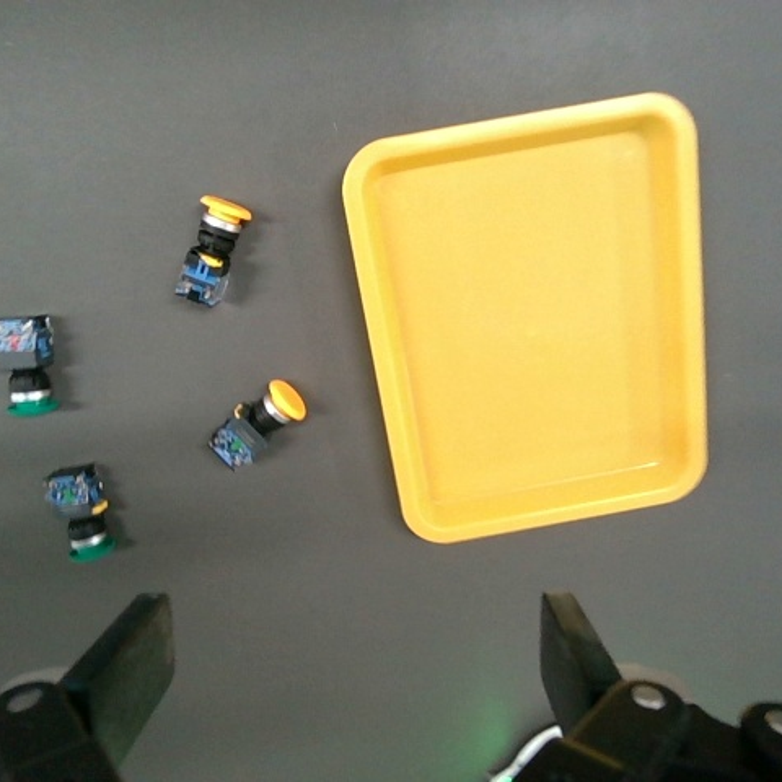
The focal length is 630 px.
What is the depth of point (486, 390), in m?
0.540
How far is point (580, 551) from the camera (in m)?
0.591
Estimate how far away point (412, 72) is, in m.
0.469
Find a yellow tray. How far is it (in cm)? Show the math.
Location: (536, 310)
Endpoints: (511, 117), (581, 519)
Apparent span = √((581 - 511)² + (519 - 117)²) = 408 px
Actual span ≈ 33.2 cm
Depth = focal length · actual span / apparent span = 630 · 33.2 / 408 = 51.3 cm
